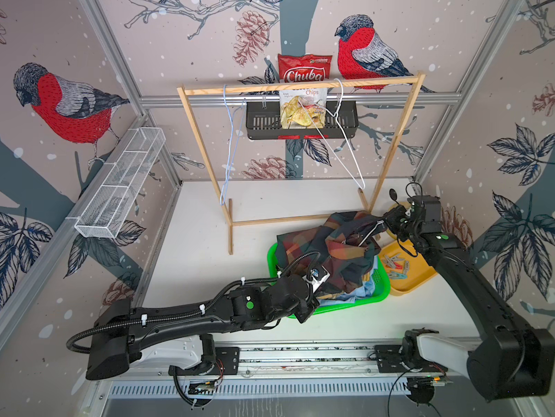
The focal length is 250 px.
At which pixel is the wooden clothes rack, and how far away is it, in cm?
(365, 212), 96.6 cm
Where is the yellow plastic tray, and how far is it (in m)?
(406, 271), 0.924 m
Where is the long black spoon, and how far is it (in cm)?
(392, 193), 107.3 cm
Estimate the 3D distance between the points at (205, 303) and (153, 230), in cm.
75.0
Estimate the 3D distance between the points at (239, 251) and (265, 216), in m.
0.186
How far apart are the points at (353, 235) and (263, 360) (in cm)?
47.3
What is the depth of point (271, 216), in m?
1.083
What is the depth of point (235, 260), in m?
0.981
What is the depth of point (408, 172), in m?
1.244
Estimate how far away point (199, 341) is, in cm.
64.3
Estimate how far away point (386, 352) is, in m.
0.759
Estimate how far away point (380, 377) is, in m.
0.730
